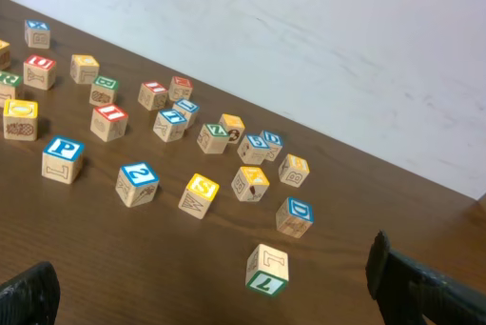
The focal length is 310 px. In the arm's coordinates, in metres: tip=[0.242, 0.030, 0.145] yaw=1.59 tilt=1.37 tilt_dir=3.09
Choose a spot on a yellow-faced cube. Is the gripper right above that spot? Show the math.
Yellow-faced cube: at (202, 189)
Going straight down, the gripper lands: below the image
Offset right in the image ≈ 0.036 m
Offset up in the image ≈ 0.190 m
Image right, in the arm's axes = (cos(yaw), sin(yaw)) = (cos(1.59), sin(1.59)) = (-0.019, 1.000)
Image up, in the arm's axes = (-sin(yaw), cos(yaw)) = (-1.000, -0.019)
Move = offset right * image right + offset up * image up = 0.036 * (-0.019, 1.000) + 0.190 * (-1.000, -0.019) = (-0.191, 0.032) m
Target = tip + move = (0.242, 0.030) + (-0.191, 0.032) = (0.051, 0.062) m
Length of the move = sqrt((-0.191)^2 + 0.032^2) = 0.194 m
Lined up (within 0.02 m)? 0.194 >= 0.02, so no
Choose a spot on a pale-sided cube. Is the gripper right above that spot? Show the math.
Pale-sided cube: at (138, 177)
Going straight down, the gripper lands: below the image
Offset right in the image ≈ -0.029 m
Offset up in the image ≈ 0.180 m
Image right, in the arm's axes = (cos(yaw), sin(yaw)) = (cos(1.59), sin(1.59)) = (-0.019, 1.000)
Image up, in the arm's axes = (-sin(yaw), cos(yaw)) = (-1.000, -0.019)
Move = offset right * image right + offset up * image up = -0.029 * (-0.019, 1.000) + 0.180 * (-1.000, -0.019) = (-0.179, -0.032) m
Target = tip + move = (0.242, 0.030) + (-0.179, -0.032) = (0.063, -0.002) m
Length of the move = sqrt((-0.179)^2 + (-0.032)^2) = 0.182 m
Lined up (within 0.02 m)? 0.182 >= 0.02, so no
